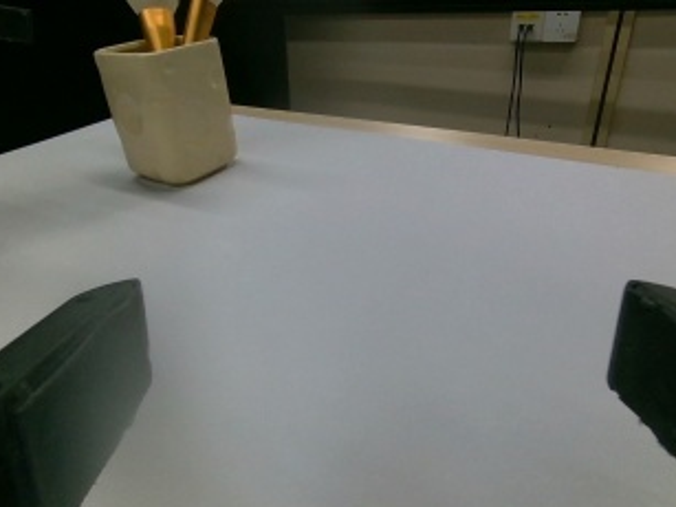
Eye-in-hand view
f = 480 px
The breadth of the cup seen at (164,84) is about 10 centimetres.
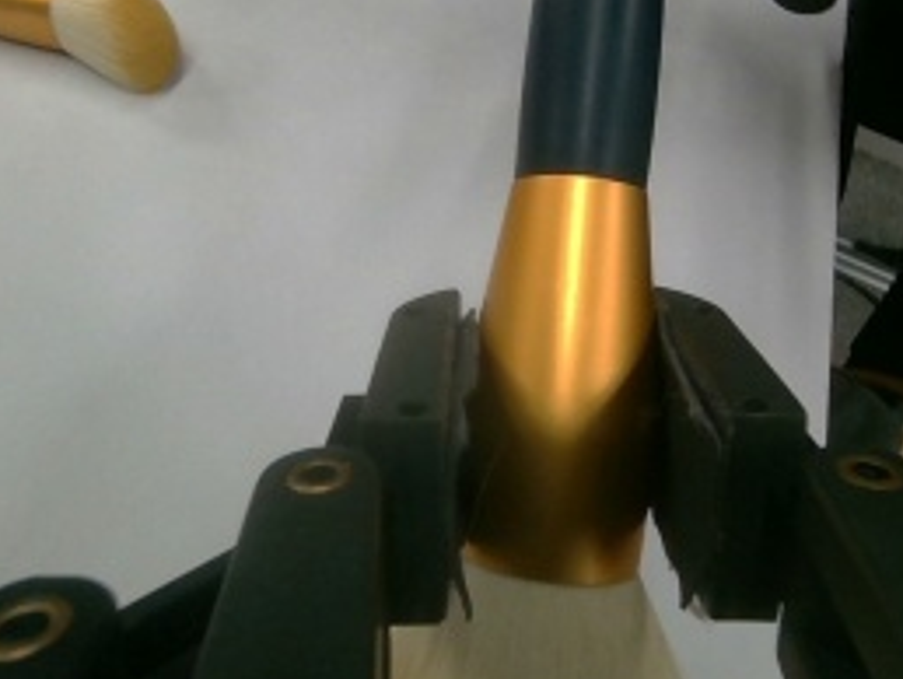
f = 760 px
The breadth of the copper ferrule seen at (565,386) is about 2 centimetres.
